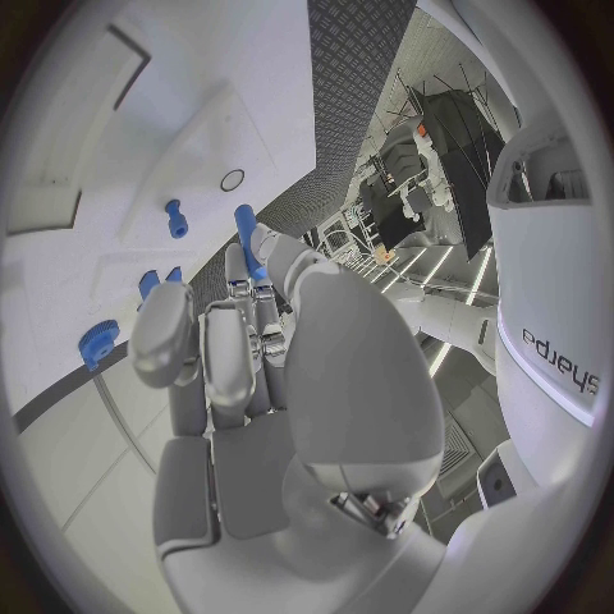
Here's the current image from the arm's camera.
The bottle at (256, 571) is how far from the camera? There isn't a bottle in this view.
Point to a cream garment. This image doesn't seem to have a cream garment in it.
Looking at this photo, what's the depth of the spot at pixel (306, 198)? 29.6 cm.
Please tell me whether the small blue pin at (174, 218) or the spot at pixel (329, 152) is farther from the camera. The spot at pixel (329, 152).
